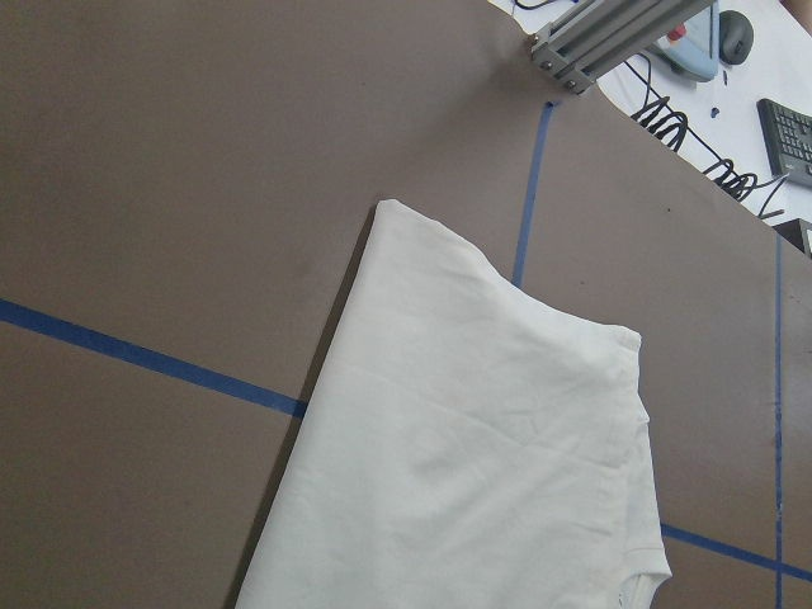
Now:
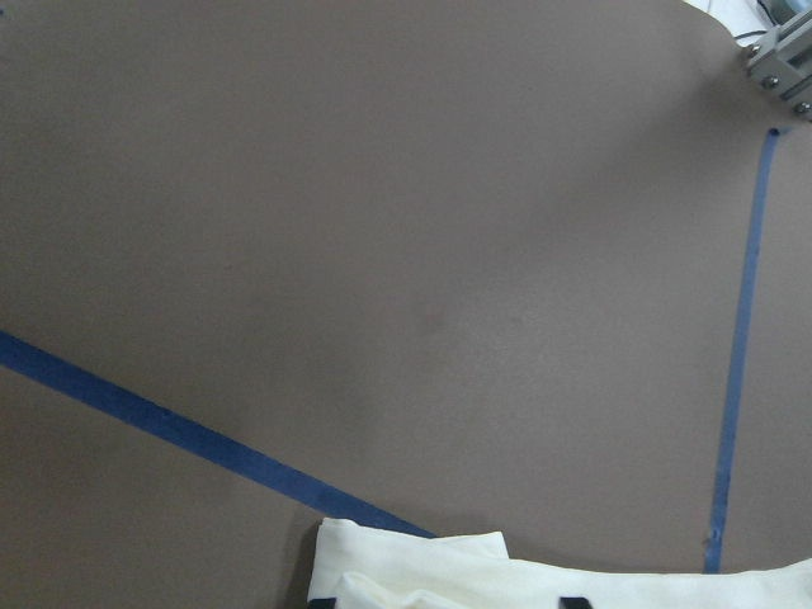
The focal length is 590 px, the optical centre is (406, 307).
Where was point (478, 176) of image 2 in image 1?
[329, 156]
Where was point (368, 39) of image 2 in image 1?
[236, 49]
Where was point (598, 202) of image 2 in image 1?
[417, 169]
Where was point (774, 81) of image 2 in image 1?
[549, 65]
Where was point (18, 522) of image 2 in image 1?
[37, 421]
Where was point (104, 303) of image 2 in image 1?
[67, 272]
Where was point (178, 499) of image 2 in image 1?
[141, 398]
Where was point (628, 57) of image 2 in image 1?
[440, 49]
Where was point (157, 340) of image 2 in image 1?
[110, 295]
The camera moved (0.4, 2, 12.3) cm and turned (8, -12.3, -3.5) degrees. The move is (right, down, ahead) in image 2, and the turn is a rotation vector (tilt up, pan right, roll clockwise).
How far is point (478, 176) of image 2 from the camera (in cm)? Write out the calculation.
In image 1: (329, 156)
Lens distortion: small
Without the rotation = (329, 156) rotated by (-8, 12.3, 3.5) degrees = (463, 241)
Parallax in y = 241 - 176 = 65 px
Pixels from centre = 241 - 307 = -66 px
Depth = (focal length · move down - pixels from centre · move ahead) / parallax = (590 · 2 - (-66) · 12.3) / 65 = (1180 - (-811.8)) / 65 = 1991.8 / 65 = 30.6 cm
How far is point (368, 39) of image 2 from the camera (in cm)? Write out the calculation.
In image 1: (236, 49)
Lens distortion: small
Without the rotation = (236, 49) rotated by (-8, 12.3, 3.5) degrees = (384, 144)
Parallax in y = 144 - 39 = 105 px
Pixels from centre = 144 - 307 = -163 px
Depth = (focal length · move down - pixels from centre · move ahead) / parallax = (590 · 2 - (-163) · 12.3) / 105 = (1180 - (-2004.9)) / 105 = 3184.9 / 105 = 30.3 cm
